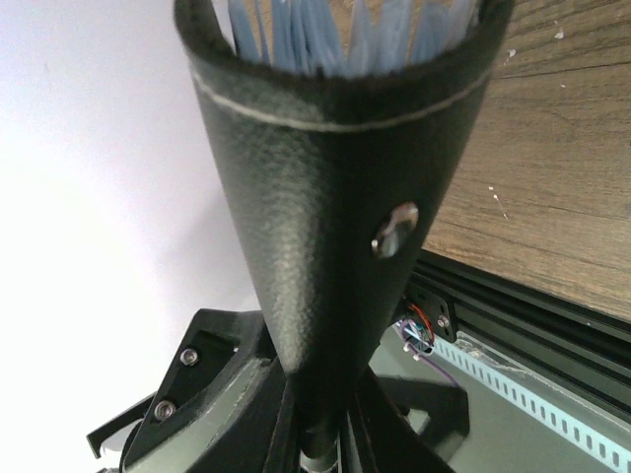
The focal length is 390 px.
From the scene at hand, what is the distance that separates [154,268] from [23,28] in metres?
0.403

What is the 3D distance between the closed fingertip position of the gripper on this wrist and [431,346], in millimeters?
471

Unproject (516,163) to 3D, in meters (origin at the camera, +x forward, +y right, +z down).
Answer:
(0.299, 0.159, -0.057)

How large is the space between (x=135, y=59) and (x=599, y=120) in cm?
62.3

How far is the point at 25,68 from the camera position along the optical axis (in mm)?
547

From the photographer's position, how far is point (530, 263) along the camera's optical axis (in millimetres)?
329

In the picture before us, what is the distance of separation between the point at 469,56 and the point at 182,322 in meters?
0.774

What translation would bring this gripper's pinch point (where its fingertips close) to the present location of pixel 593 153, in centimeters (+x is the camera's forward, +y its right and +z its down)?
(15.2, 18.0, -8.8)

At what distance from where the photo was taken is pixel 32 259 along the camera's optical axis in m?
0.605

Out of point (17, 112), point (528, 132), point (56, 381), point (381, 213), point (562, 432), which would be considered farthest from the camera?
point (56, 381)

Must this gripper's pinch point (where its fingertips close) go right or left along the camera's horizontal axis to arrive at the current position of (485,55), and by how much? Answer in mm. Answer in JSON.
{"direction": "right", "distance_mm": 17}

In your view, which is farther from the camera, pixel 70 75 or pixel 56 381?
pixel 56 381

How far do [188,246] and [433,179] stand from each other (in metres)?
0.707

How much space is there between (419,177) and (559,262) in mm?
319

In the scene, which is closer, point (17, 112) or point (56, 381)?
point (17, 112)

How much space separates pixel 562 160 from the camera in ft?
0.873

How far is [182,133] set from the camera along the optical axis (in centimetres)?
65.8

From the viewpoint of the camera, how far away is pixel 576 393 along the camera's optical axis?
1.129ft

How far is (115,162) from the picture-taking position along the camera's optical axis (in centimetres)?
62.5

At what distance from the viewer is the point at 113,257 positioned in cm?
65.8

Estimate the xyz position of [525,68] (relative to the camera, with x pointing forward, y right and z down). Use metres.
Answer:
(0.260, 0.145, -0.115)

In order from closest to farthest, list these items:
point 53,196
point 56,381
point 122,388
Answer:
point 53,196 → point 56,381 → point 122,388

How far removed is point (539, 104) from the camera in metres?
0.263

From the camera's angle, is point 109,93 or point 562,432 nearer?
point 562,432

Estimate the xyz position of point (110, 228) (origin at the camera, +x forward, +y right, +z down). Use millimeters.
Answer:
(645, -342, -14)

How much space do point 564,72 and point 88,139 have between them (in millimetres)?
629

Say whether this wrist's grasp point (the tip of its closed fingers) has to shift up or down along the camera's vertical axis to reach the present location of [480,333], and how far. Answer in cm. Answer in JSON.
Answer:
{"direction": "down", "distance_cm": 7.5}
